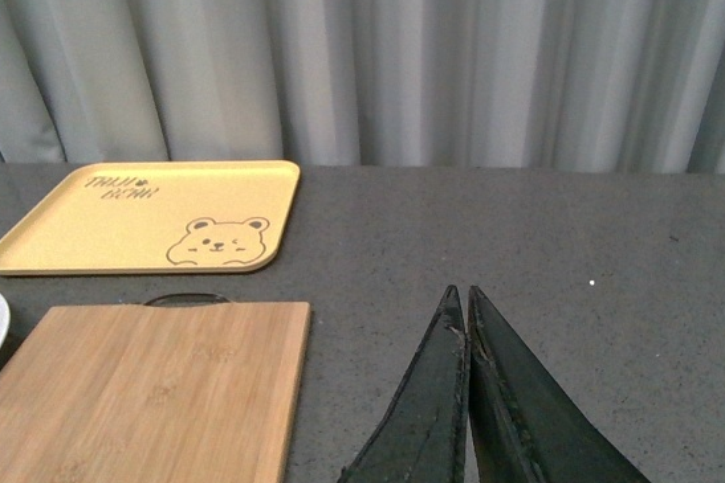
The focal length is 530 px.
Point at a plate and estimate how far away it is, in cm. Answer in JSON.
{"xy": [163, 217], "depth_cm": 62.9}
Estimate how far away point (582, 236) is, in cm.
59.4
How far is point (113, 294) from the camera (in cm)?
51.7
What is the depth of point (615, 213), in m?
0.635
